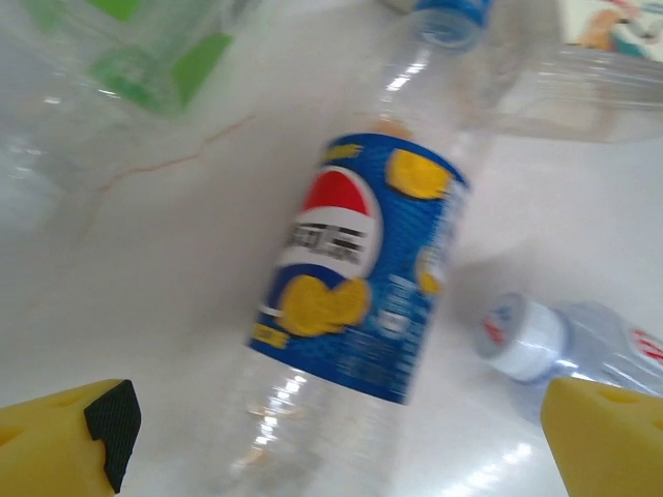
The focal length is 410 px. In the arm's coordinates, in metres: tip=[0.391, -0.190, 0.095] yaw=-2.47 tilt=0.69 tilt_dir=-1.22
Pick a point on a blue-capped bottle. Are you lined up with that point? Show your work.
Blue-capped bottle: pixel (307, 427)
Spot straight below the gripper: (292, 370)
Offset right in the picture ≈ 0.007 m
Offset up in the picture ≈ -0.022 m
Picture right, in the arm's axes = (cos(yaw), sin(yaw)) = (cos(-2.47), sin(-2.47)) = (-0.783, -0.622)
Picture up, in the arm's axes = (-sin(yaw), cos(yaw)) = (0.622, -0.783)
Move = offset right × picture right + offset up × picture up = 0.007 × (-0.783, -0.622) + (-0.022) × (0.622, -0.783) = (-0.019, 0.013) m
New position = tip + move = (0.391, -0.190) + (-0.019, 0.013) = (0.372, -0.177) m
Distance to move = √((-0.019)² + 0.013²) = 0.023 m
Lined up (within 0.02 m)? 0.023 ≥ 0.02, so no
